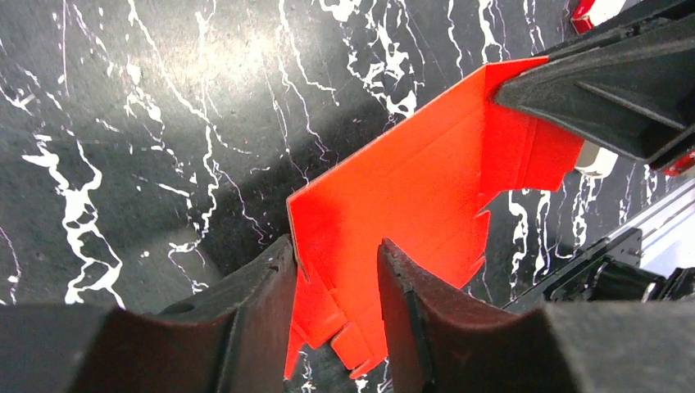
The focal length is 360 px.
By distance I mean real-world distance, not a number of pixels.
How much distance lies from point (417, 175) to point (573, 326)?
163mm

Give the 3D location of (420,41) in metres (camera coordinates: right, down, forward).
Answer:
(0.059, -0.119, 0.264)

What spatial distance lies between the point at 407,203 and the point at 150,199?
0.15 m

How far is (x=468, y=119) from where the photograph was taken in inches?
7.51

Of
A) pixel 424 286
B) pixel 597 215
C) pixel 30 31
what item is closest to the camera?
pixel 424 286

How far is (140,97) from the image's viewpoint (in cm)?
19.0

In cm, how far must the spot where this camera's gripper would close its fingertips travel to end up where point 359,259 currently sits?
5.9

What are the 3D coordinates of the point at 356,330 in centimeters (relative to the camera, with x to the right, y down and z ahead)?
(1.1, 9.2, 25.1)

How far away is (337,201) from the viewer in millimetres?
166

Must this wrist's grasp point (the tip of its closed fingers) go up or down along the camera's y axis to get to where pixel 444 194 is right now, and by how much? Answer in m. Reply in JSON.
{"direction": "up", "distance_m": 0.021}

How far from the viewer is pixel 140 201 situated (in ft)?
0.66

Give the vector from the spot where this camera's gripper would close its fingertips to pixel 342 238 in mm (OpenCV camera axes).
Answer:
(3, 2, 35)

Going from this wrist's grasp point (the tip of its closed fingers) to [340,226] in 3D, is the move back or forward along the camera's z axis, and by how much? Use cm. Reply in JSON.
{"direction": "forward", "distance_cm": 2.9}

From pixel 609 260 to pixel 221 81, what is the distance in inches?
19.51

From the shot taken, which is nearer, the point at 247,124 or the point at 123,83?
the point at 123,83

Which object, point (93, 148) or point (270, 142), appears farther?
point (270, 142)

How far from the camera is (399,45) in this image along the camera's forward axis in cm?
25.7

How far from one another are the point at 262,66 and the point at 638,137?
0.20 m

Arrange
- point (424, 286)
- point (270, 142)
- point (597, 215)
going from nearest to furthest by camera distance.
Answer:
point (424, 286) → point (270, 142) → point (597, 215)

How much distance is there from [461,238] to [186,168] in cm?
19.8

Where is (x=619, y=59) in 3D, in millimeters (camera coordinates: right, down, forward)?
(118, -59, 148)

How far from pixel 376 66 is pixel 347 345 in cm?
20.1

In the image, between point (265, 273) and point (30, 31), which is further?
point (30, 31)

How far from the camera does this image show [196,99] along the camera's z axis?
20.3 centimetres

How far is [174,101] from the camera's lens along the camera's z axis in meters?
0.20

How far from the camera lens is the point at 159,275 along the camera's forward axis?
0.700 ft

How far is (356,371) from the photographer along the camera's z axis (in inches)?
11.55
